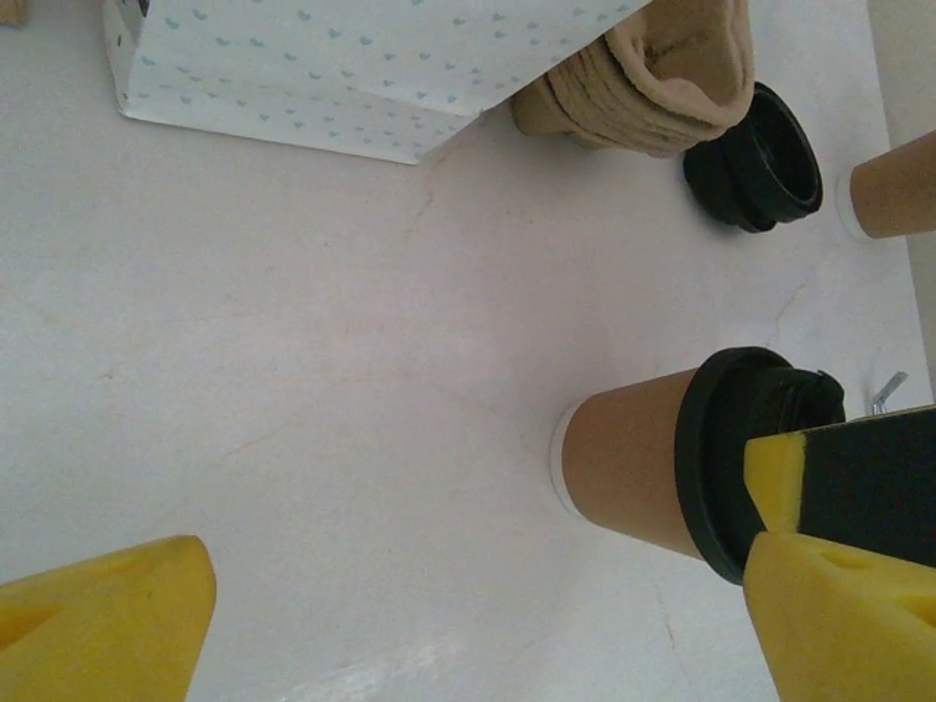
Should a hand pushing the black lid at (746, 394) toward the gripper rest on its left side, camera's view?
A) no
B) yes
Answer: A)
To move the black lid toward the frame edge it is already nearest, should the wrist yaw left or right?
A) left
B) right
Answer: A)
